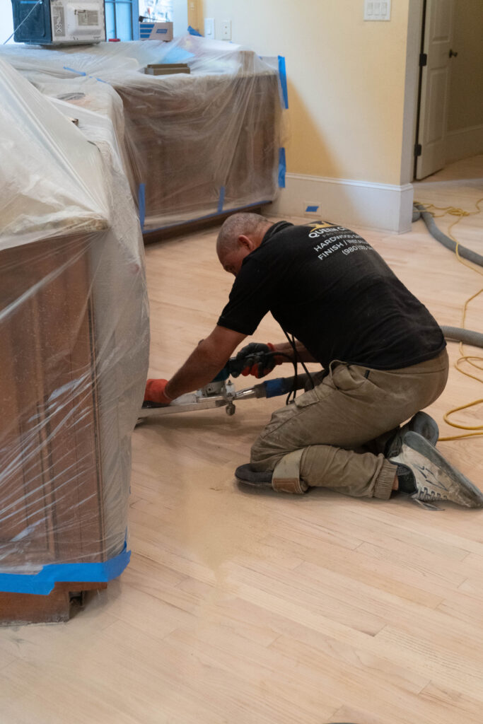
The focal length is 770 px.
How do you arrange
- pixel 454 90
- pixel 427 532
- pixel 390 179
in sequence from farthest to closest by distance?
1. pixel 454 90
2. pixel 390 179
3. pixel 427 532

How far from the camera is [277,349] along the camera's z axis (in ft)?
7.37

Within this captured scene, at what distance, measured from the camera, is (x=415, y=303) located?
196 cm

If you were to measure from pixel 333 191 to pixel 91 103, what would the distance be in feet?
6.79

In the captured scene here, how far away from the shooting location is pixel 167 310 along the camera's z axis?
322 centimetres

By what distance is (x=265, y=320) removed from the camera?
10.3ft

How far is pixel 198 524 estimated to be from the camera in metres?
1.79

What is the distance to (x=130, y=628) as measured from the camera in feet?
4.80

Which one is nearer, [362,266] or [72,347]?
[72,347]

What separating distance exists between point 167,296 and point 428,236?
1.66 m

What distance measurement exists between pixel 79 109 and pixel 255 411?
3.42 feet

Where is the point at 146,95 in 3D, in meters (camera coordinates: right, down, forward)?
(-0.47, -1.33, 3.85)

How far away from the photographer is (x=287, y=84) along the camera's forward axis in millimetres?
4500

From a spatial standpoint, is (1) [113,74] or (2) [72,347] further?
(1) [113,74]

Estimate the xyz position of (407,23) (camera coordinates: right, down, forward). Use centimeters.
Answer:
(84, -171, 391)

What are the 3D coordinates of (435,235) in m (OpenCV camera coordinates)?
(1.05, -0.68, 4.18)

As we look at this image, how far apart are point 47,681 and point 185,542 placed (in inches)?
18.3

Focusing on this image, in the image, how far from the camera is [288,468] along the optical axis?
1.87 meters

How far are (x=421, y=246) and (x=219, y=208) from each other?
117 cm

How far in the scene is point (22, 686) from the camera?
4.34 feet

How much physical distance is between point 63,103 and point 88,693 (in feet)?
5.34

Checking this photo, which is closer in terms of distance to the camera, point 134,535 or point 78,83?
point 134,535

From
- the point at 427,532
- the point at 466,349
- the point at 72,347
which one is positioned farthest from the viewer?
the point at 466,349
